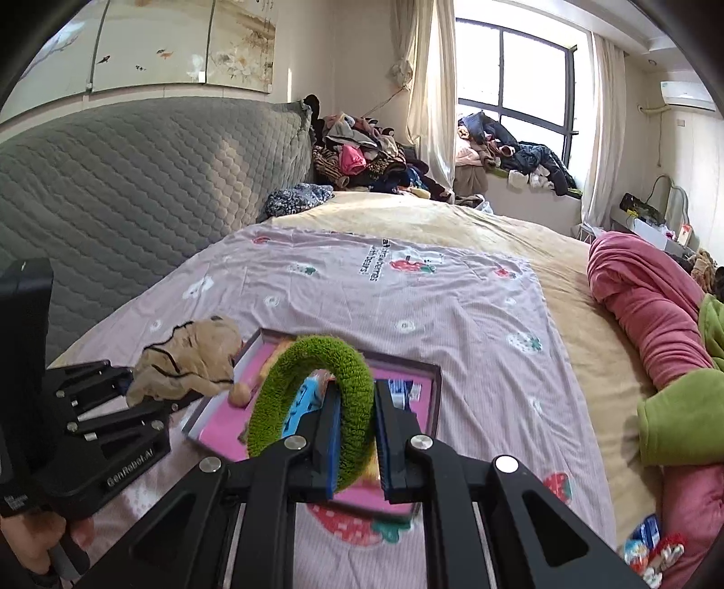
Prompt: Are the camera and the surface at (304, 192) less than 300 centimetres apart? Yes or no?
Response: yes

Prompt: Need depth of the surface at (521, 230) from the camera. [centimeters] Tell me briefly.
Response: Close to 113.0 centimetres.

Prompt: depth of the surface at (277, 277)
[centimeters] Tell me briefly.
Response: About 63.2 centimetres.

